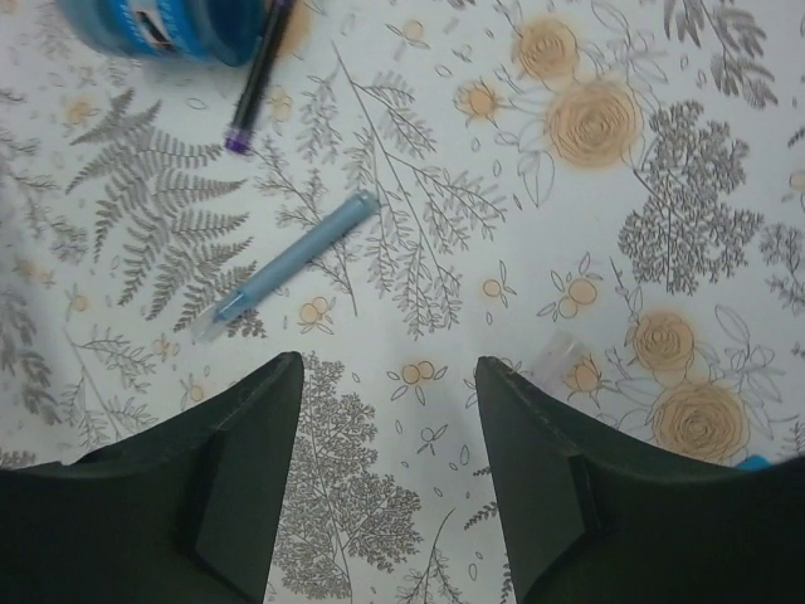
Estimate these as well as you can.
Would the NumPy slice img[:, img.shape[1] // 2:] include the blue jar?
No
On which side of the blue jar, right or left as the camera sees it, should a brace go so it doesn't tip when the gripper pulls it sideways?
Right
